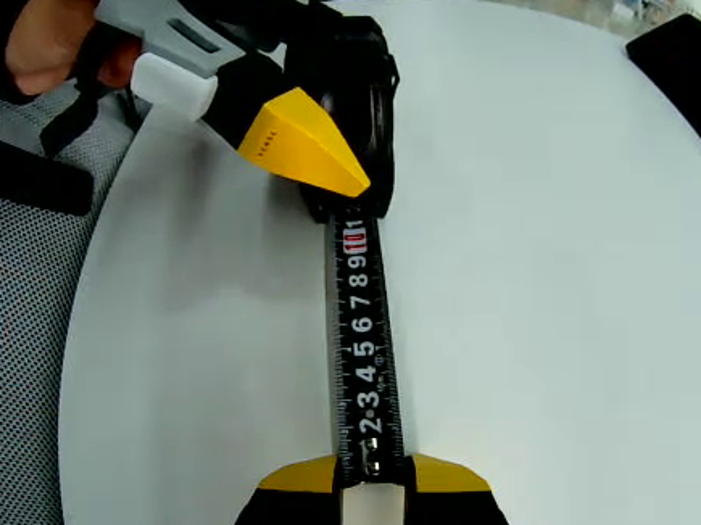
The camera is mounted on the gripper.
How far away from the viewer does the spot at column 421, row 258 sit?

157 mm

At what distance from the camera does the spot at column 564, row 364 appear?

126 mm

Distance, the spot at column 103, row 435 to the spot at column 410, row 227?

196 mm

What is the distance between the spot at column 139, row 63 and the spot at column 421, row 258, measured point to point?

148 mm

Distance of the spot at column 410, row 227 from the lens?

165 mm

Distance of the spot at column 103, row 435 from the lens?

128 mm

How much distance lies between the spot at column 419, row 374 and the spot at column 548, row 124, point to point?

189 mm

